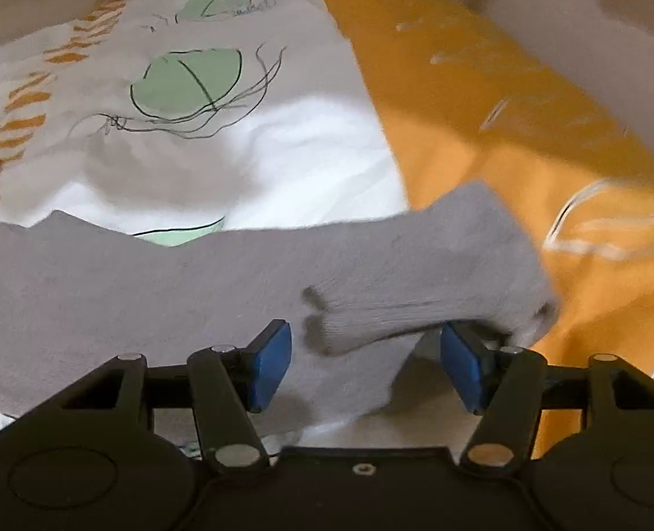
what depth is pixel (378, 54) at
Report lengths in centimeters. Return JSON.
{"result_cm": 34.6}

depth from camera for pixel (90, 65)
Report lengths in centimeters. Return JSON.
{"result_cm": 43.4}

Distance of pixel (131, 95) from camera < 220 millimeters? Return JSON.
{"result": false}

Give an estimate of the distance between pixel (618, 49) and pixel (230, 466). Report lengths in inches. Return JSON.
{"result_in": 15.8}

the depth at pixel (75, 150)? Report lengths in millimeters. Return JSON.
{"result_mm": 311}

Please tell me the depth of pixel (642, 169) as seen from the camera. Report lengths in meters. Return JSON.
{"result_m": 0.226}

